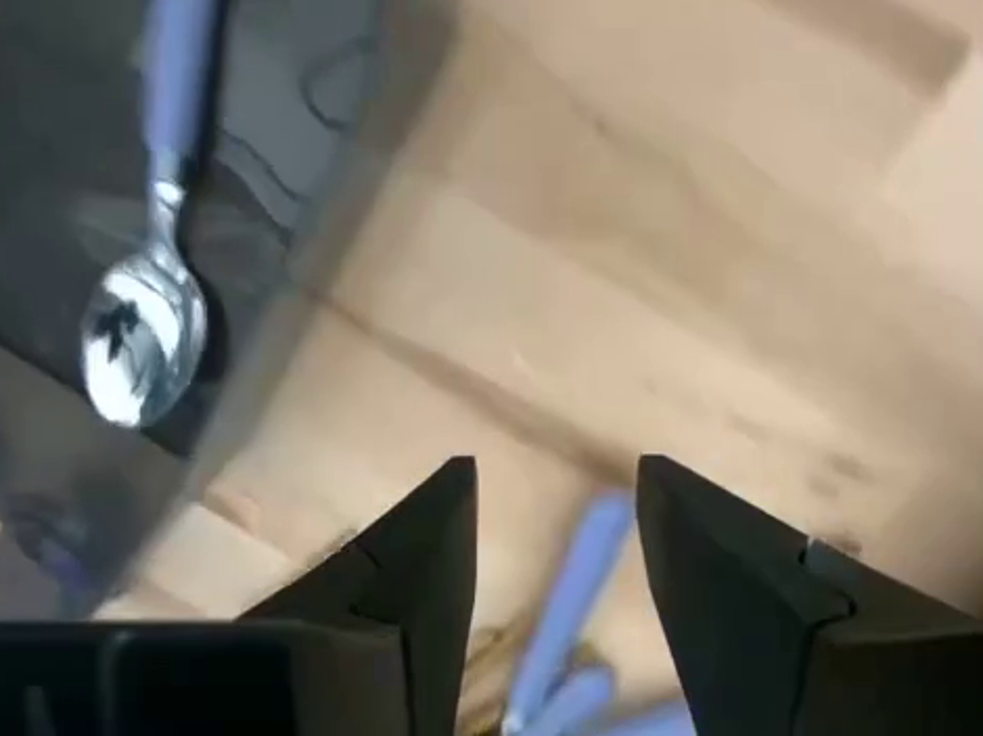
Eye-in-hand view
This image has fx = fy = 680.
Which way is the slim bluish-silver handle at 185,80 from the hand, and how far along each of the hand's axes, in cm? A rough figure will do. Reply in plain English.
It's 10 centimeters to the left, 6 centimeters up and 11 centimeters forward.

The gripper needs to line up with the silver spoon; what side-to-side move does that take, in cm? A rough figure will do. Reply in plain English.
12 centimeters to the left to line up with the silver spoon.

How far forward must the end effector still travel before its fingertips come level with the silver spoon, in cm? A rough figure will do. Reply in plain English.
10 centimeters.

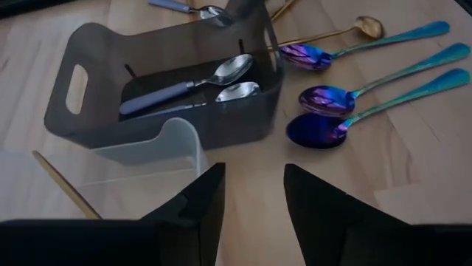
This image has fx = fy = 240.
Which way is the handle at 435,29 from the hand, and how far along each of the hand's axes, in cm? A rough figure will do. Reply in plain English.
It's 22 centimeters to the right, 8 centimeters up and 21 centimeters forward.

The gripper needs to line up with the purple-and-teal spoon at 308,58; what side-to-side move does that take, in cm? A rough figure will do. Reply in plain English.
7 centimeters to the right to line up with the purple-and-teal spoon at 308,58.

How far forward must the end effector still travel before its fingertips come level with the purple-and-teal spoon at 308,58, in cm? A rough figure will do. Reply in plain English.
18 centimeters.

